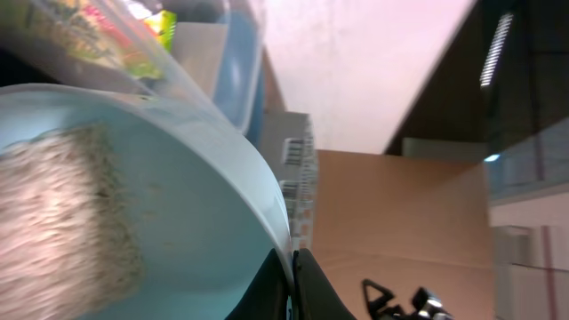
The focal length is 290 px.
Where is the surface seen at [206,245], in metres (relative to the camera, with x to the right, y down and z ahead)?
(-0.036, 0.038, 0.130)

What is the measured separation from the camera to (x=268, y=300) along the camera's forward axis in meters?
0.06

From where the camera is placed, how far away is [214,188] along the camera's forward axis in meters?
0.12

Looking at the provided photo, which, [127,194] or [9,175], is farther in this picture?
[127,194]

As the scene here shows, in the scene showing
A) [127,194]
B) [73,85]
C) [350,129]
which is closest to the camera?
[127,194]

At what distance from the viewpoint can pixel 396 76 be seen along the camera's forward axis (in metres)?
0.67

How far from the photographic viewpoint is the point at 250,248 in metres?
0.12

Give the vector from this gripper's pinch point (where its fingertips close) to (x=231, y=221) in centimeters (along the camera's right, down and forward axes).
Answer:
(-2.2, -0.8, 2.5)

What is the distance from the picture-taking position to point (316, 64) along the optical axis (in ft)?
2.17

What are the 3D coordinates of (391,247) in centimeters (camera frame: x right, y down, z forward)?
(40.8, 33.8, 111.7)

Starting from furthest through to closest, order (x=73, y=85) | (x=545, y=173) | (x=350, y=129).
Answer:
(x=545, y=173)
(x=350, y=129)
(x=73, y=85)

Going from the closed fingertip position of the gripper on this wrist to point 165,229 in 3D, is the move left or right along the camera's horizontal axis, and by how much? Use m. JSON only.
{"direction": "left", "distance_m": 0.055}

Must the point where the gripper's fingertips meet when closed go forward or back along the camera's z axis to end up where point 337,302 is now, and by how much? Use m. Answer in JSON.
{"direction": "back", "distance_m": 0.035}

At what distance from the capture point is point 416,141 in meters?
1.28

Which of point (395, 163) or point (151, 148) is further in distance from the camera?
point (395, 163)

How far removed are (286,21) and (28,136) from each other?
20.03 inches

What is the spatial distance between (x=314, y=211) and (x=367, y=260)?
283 millimetres

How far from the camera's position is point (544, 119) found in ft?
6.02

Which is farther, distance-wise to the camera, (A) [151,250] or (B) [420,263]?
(B) [420,263]

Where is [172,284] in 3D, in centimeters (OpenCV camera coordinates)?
(-5.5, 6.0, 13.8)

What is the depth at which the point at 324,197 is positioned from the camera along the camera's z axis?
1224mm

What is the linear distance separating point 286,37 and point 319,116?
381 mm

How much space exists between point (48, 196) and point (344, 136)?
1.02 m

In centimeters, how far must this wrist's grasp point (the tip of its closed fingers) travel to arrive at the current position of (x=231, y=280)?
4.9

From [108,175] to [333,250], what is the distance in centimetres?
112.1

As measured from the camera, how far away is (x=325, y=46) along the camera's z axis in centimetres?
59.6

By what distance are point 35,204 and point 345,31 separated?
0.55 metres
